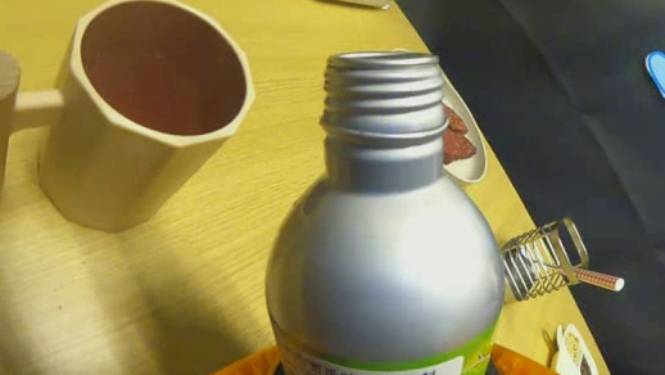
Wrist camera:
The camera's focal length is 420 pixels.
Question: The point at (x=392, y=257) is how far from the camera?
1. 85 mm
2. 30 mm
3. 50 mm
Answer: 1. 85 mm

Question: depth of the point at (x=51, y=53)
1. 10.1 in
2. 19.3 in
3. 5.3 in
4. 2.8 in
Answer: 1. 10.1 in

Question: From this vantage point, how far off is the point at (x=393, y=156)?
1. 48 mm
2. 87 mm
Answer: 2. 87 mm

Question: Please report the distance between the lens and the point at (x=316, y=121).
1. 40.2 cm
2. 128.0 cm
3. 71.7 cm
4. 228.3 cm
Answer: 1. 40.2 cm

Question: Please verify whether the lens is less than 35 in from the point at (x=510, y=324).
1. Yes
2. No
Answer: 1. Yes

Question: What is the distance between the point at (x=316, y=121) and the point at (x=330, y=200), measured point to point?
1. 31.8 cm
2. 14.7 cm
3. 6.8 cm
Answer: 1. 31.8 cm

